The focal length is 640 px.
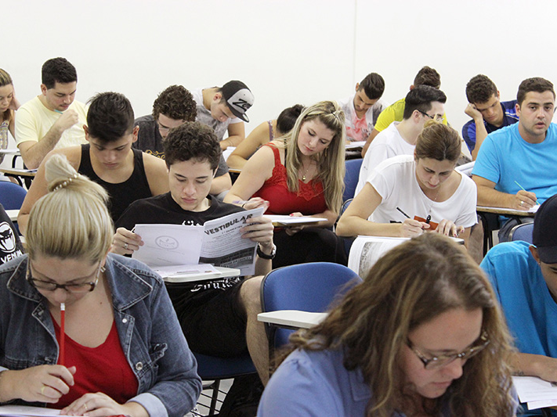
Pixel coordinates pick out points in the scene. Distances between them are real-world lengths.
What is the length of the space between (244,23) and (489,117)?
281 cm

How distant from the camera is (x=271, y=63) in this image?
22.7ft

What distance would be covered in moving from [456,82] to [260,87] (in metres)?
2.59

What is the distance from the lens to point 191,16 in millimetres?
6449

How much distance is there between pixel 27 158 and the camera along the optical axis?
4.17 meters

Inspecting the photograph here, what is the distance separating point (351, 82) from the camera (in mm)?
7480

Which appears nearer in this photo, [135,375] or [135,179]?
[135,375]

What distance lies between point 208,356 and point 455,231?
1.23 m

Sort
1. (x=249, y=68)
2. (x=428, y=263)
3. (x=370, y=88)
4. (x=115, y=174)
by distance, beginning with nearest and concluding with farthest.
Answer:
(x=428, y=263)
(x=115, y=174)
(x=370, y=88)
(x=249, y=68)

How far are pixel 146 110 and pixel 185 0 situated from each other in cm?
119

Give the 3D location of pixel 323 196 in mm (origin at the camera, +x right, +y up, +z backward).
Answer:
(234, 60, -3291)

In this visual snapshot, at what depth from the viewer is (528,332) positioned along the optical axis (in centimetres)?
170

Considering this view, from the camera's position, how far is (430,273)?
0.93 meters

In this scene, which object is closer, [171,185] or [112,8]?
[171,185]

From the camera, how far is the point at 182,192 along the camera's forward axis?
2.32m

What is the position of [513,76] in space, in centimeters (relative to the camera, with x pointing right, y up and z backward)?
(296, 167, -801)

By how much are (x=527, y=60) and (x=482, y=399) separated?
7811mm

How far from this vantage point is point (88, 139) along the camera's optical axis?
2590 mm

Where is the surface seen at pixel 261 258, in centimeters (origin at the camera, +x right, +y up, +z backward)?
(-7, -19, -246)

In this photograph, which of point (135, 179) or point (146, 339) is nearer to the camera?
point (146, 339)

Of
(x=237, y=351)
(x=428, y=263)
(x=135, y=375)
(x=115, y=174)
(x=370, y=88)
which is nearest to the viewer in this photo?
(x=428, y=263)

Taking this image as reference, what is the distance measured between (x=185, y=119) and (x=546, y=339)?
2.43m

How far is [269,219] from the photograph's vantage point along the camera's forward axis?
2.34 meters
